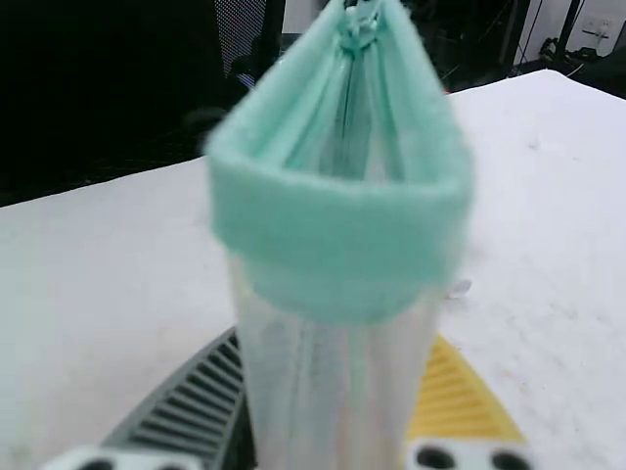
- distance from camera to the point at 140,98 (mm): 566
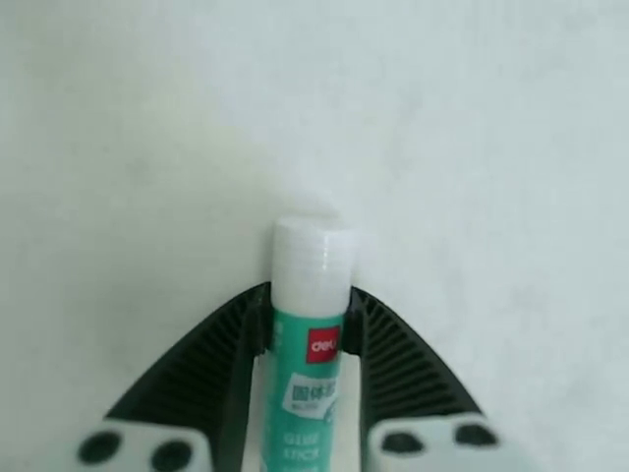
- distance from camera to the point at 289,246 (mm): 126
